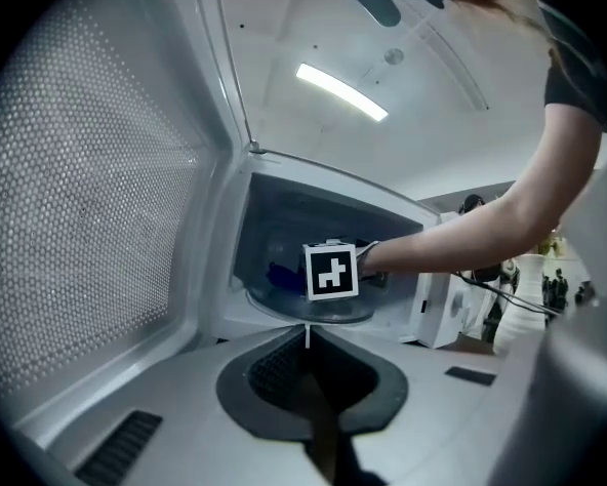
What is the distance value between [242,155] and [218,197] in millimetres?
58

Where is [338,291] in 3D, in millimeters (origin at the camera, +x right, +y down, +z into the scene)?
(43, 59, 181)

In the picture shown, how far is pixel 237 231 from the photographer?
167mm

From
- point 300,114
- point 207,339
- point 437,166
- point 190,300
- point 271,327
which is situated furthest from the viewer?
point 300,114

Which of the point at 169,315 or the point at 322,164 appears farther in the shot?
the point at 322,164

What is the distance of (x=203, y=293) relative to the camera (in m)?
0.119

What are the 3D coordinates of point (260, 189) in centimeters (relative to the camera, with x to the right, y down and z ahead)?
(-6.2, -7.9, 21.6)

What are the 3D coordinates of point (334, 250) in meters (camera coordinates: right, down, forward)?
(0.038, 0.009, 0.186)

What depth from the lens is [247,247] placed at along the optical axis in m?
0.379

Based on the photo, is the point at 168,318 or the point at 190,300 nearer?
the point at 168,318

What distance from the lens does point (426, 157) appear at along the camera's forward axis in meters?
2.077

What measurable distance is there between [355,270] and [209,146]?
0.194 metres

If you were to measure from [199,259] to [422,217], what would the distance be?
31.4cm

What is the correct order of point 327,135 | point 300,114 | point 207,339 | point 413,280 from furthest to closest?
1. point 327,135
2. point 300,114
3. point 413,280
4. point 207,339

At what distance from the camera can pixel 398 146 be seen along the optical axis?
2.559 metres

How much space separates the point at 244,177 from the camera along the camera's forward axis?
167 millimetres

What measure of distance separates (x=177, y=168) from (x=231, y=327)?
166mm

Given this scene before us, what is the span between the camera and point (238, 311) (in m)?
0.183

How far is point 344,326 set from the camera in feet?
0.640

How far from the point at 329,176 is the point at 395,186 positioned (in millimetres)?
3234

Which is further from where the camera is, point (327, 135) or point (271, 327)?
point (327, 135)

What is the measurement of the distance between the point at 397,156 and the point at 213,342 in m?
3.663

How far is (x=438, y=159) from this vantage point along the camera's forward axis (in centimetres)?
187.8
